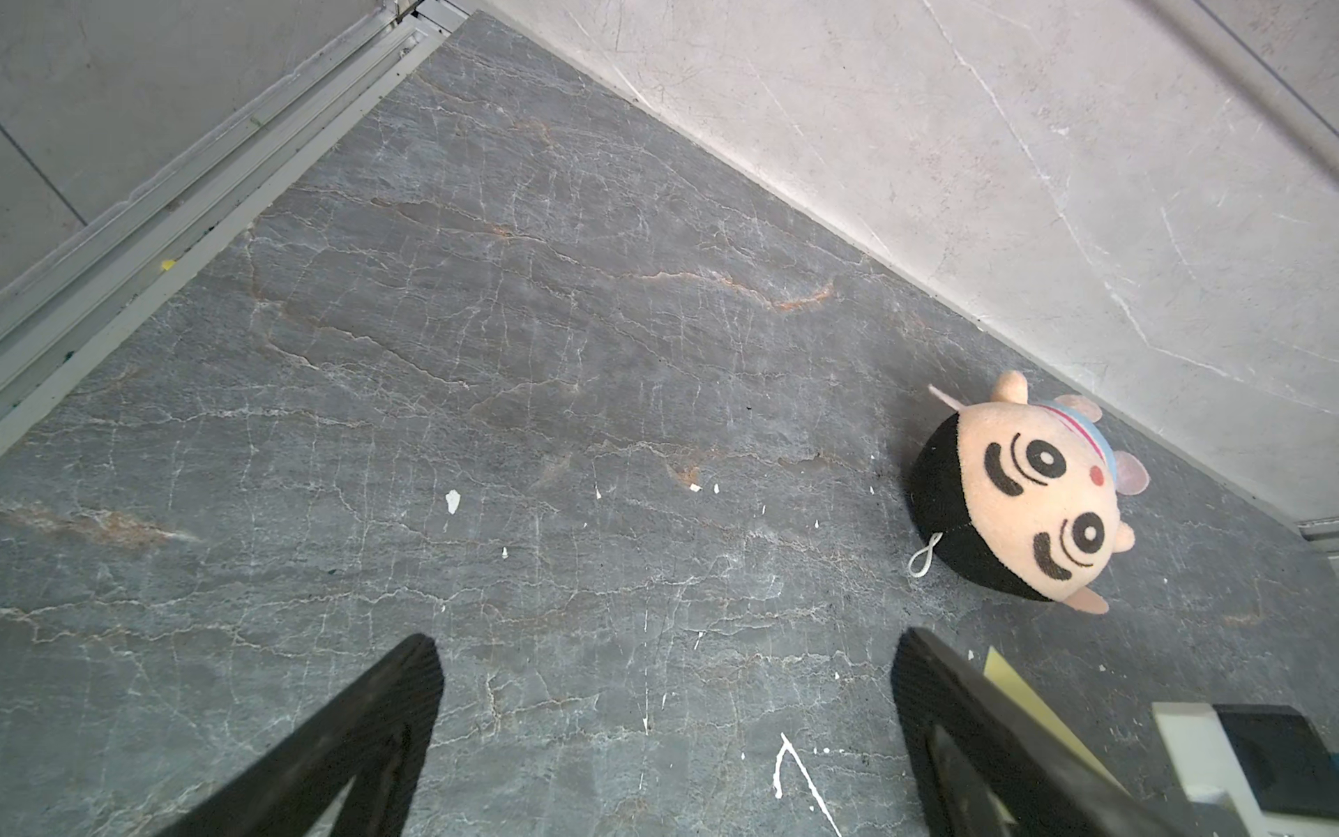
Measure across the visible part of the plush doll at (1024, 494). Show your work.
Actual span ≈ 11.4 cm
Edge pixels: (1000, 591), (1048, 404)
Span in pixels = √((1048 - 1000)² + (591 - 404)²) = 193 px
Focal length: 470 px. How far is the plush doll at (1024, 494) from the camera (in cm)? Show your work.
Distance = focal length × actual span / span in pixels = 470 × 11.4 / 193 = 27.8 cm
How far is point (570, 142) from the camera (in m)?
0.34
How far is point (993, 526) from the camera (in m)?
0.28
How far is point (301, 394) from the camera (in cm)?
21.7
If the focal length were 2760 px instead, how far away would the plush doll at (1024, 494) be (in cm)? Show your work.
Distance = focal length × actual span / span in pixels = 2760 × 11.4 / 193 = 163.0 cm
